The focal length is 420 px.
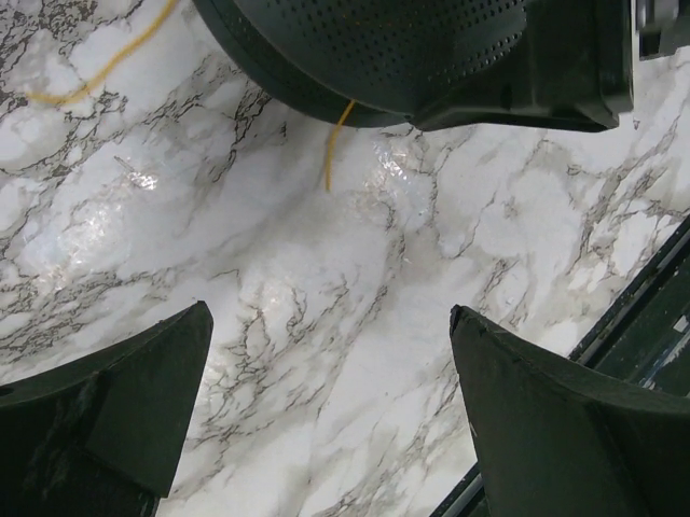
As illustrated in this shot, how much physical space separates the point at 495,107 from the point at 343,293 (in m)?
0.16

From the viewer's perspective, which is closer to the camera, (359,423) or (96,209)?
(96,209)

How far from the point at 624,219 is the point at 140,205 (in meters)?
0.36

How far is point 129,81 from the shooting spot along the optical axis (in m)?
0.21

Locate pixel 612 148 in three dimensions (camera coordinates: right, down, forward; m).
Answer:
(0.204, -0.089, 0.322)

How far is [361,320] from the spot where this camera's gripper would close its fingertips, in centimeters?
13.0

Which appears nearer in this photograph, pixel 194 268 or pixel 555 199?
pixel 194 268

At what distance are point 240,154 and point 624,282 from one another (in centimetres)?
33.0

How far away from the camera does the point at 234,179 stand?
0.761 ft

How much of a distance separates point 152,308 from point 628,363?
1.311 ft

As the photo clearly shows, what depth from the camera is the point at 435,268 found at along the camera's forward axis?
0.947 feet

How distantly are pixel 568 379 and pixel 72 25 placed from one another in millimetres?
244

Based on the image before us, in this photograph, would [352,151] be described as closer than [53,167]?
No

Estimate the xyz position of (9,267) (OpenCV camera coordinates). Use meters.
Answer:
(-0.166, 0.002, 0.204)

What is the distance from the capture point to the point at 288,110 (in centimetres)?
23.4

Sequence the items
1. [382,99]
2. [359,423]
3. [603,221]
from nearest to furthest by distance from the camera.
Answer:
[382,99], [359,423], [603,221]

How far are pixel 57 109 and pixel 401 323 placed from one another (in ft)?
0.74

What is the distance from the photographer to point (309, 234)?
253mm

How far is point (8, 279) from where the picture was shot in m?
0.20

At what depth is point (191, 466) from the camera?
258 millimetres

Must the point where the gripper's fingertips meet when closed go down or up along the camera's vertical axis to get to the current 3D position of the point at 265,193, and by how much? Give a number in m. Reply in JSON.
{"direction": "up", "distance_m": 0.059}

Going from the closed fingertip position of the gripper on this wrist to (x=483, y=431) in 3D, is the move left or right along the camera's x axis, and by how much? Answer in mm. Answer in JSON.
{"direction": "right", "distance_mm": 44}

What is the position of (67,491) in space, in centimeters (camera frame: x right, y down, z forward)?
(-5.0, 4.1, 7.5)

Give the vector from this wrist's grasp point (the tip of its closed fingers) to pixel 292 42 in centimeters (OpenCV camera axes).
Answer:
(-1.5, -10.4, 1.3)

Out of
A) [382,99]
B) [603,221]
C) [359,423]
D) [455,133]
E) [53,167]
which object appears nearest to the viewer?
[382,99]

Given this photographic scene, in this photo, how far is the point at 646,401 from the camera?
69mm

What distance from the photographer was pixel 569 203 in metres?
0.32
